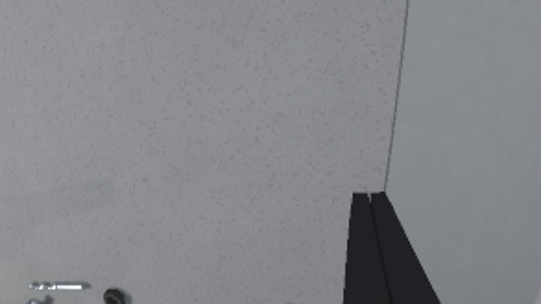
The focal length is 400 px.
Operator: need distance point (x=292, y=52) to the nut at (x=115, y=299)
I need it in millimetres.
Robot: 235 millimetres
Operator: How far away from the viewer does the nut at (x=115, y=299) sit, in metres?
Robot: 0.291 metres
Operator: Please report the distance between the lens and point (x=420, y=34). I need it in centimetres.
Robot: 107.2 centimetres
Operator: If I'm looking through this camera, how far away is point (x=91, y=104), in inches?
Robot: 10.0 inches
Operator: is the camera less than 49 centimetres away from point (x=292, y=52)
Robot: Yes
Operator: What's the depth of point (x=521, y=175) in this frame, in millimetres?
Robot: 1150 millimetres
